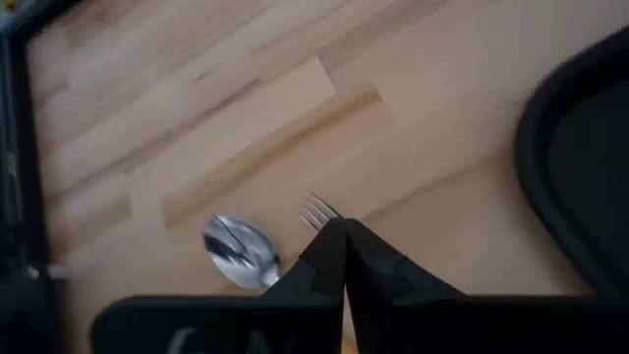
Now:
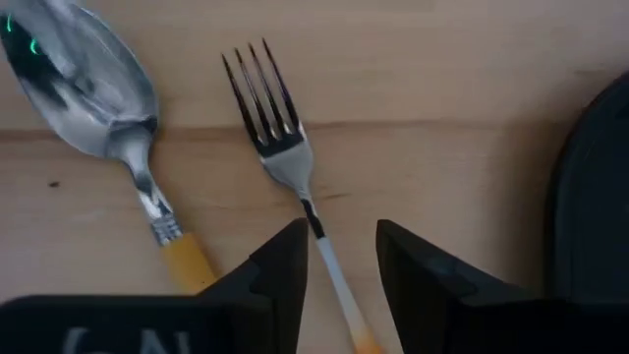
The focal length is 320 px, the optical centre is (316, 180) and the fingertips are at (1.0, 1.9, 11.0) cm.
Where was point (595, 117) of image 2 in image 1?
[527, 129]
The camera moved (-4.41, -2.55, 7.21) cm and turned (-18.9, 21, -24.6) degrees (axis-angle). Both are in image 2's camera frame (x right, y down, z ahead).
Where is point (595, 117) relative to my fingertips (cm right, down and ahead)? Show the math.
Match in image 1: (527, 129)
Lens distortion: small
With the camera's turn undone = (527, 129) rotated by (18.9, -21, 24.6) degrees = (419, 95)
Parallax in x = 419 - 595 = -176 px
Pixels from centre = 419 - 316 = 103 px
Depth = (focal length * move right - pixels from centre * move ahead) / parallax = (320 * (-4.41) - 103 * 7.21) / (-176) = (-1411.2 - 742.63) / (-176) = -2153.83 / (-176) = 12.2 cm
Right of the camera ~ 10.8 cm
Down from the camera ~ -2.4 cm
Offset = (right, down, depth) - fingertips = (10.8, -2.4, 12.2) - (1.0, 1.9, 11.0) = (9.8, -4.3, 1.2) cm
Would the fingertips close on that exact spot? no
